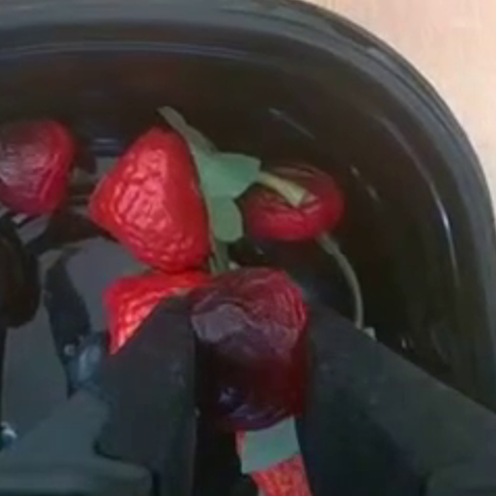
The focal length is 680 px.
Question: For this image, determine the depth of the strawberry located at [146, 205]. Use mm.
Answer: About 149 millimeters.

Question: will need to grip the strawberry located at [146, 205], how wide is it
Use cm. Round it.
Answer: About 3 centimeters.

